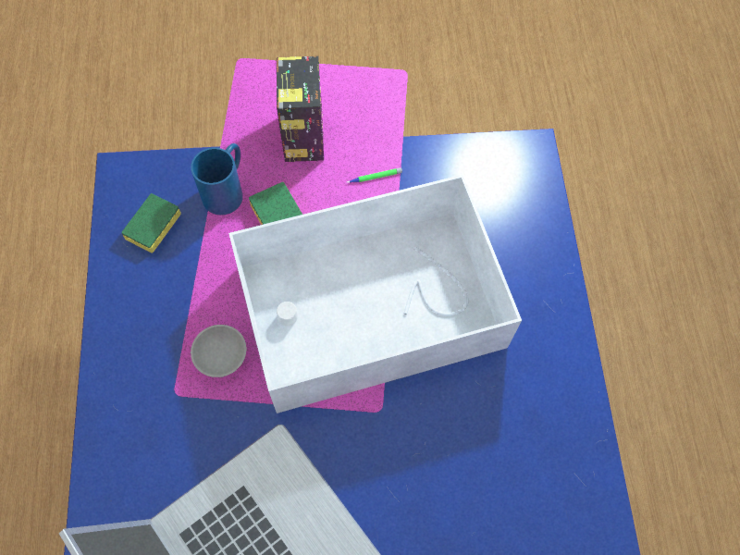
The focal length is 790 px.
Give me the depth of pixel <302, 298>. 1.29 m
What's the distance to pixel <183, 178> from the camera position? 1.39 m
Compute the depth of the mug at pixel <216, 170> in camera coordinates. 1.35 m
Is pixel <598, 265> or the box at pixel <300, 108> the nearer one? the box at pixel <300, 108>
